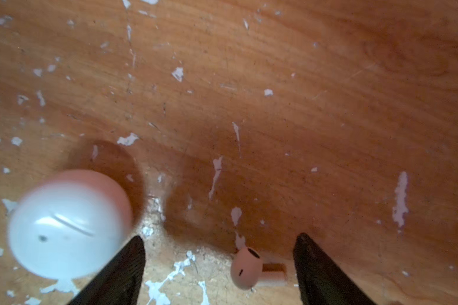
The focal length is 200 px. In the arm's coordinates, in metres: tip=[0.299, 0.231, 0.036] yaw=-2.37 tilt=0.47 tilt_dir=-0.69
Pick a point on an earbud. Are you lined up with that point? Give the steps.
Earbud: pixel (247, 275)
Spot straight below the gripper: (219, 226)
Gap right in the image ≈ 0.016 m
Gap up in the image ≈ -0.024 m
Image right, in the arm's axes = (cos(yaw), sin(yaw)) = (cos(-2.37), sin(-2.37)) = (-0.717, -0.697)
Image up, in the arm's axes = (-sin(yaw), cos(yaw)) = (0.697, -0.717)
Move = gap right · image right + gap up · image up = 0.016 · (-0.717, -0.697) + (-0.024) · (0.697, -0.717) = (-0.028, 0.006) m
New position = tip + move = (0.299, 0.231) + (-0.028, 0.006) = (0.271, 0.237) m
Length of the move = √((-0.028)² + 0.006²) = 0.029 m
Lined up (within 0.02 m)? 0.029 ≥ 0.02, so no
